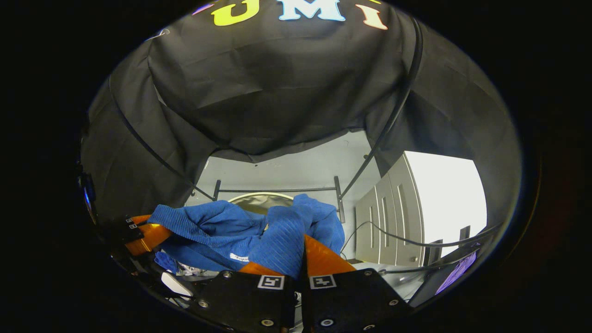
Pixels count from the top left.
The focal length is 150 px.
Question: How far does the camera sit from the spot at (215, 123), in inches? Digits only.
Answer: 34.2

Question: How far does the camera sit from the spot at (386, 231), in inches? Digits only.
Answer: 17.1

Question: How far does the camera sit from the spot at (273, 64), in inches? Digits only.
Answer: 23.5

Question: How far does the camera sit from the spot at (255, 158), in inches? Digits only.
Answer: 42.3

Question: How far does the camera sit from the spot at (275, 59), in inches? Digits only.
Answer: 22.6

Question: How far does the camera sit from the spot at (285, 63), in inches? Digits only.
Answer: 23.5

